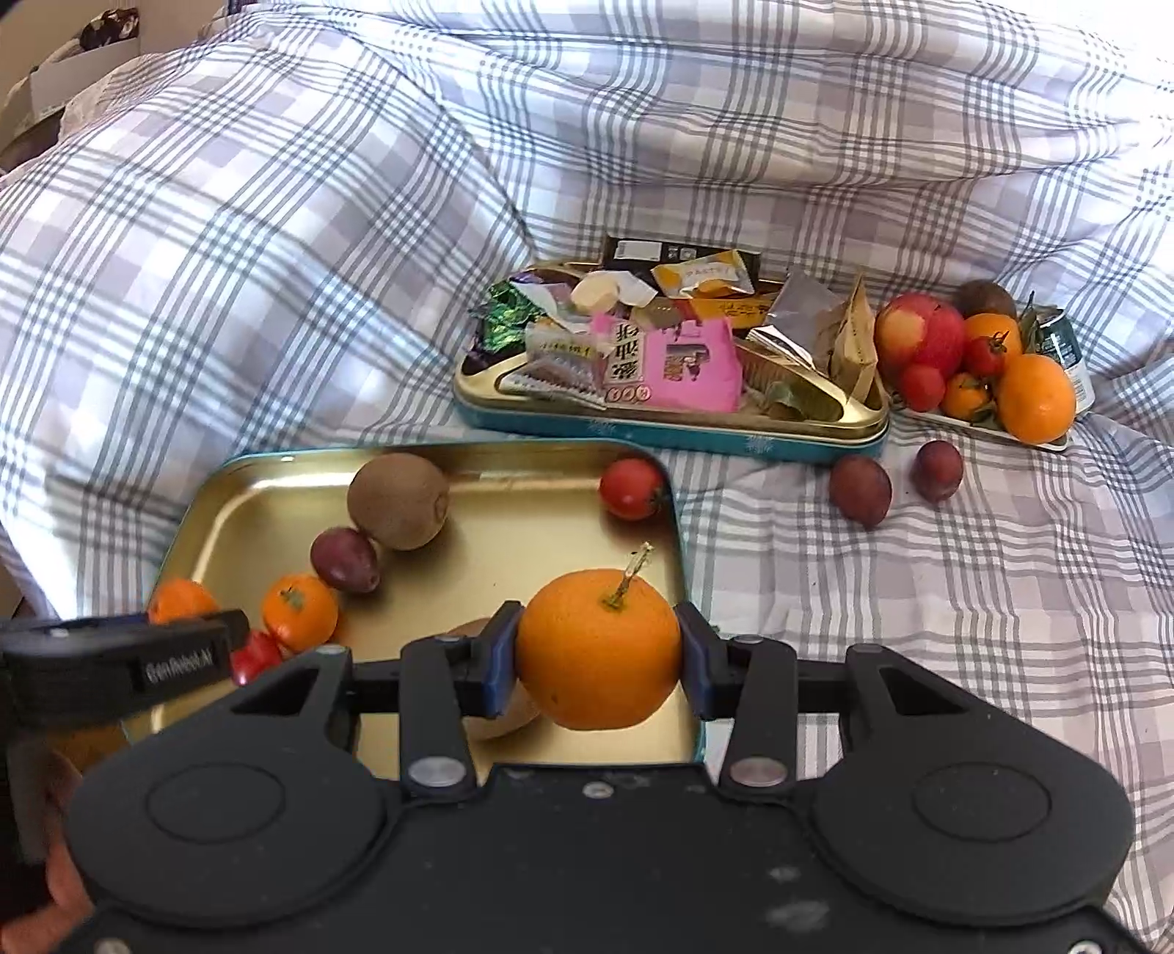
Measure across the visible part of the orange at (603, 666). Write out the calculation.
Actual span ~ 3.7 cm
Edges: (572, 572), (625, 728)
Span in the image = sqrt((625 - 572)**2 + (728 - 572)**2) = 165 px
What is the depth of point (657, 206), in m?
0.448
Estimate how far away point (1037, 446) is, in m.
0.330
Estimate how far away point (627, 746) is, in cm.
22.4
